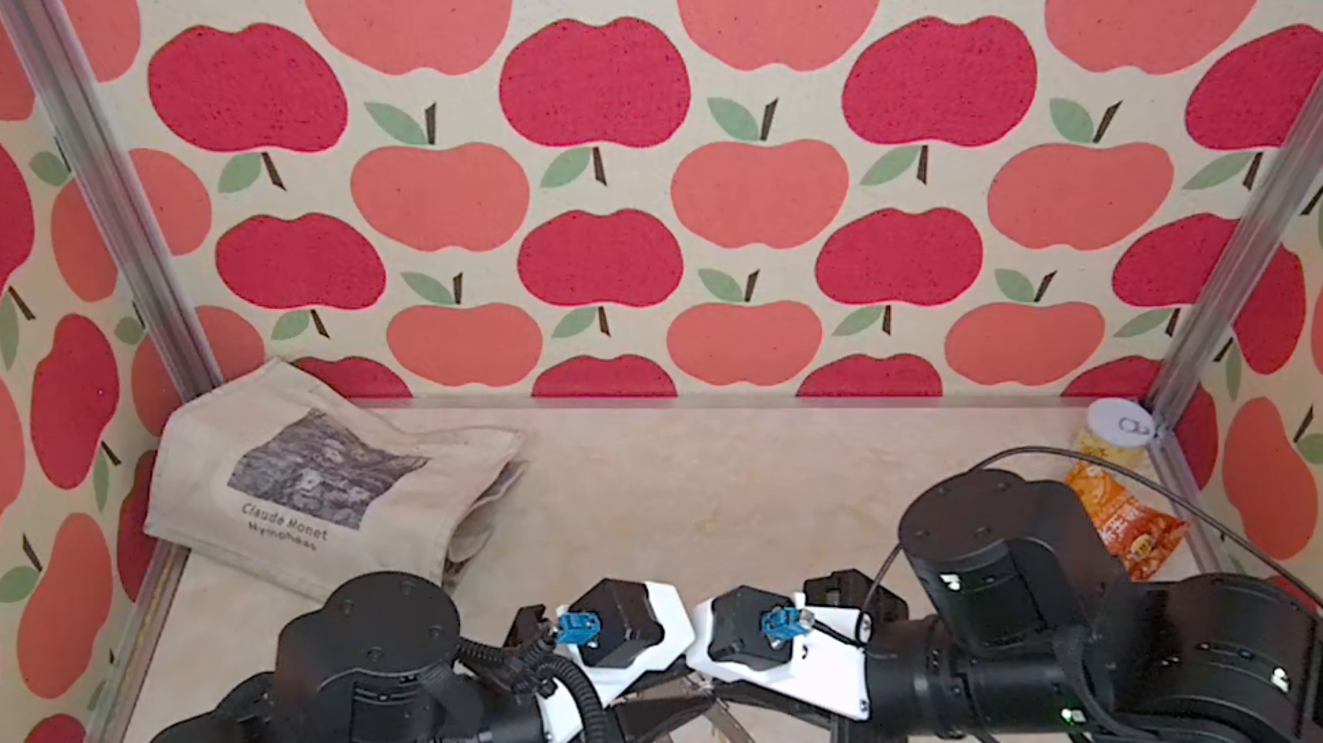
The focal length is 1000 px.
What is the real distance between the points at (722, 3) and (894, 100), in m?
0.203
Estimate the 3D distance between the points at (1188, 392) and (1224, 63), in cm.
41.2
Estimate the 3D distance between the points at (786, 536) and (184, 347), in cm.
74.6
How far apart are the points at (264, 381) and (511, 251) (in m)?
0.350
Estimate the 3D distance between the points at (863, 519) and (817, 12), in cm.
52.4
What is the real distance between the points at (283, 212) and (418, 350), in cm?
22.5
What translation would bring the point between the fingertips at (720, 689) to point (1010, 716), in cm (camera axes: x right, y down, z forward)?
11.7, -1.2, -12.5
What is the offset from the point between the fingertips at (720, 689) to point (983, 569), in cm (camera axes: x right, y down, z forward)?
8.8, -8.1, -17.3
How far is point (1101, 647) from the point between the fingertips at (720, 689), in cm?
22.3
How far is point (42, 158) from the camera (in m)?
0.959
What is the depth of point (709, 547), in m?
1.109
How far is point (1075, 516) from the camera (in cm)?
39.1
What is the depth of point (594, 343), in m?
1.208
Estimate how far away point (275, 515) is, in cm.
103.5
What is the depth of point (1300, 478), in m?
1.005
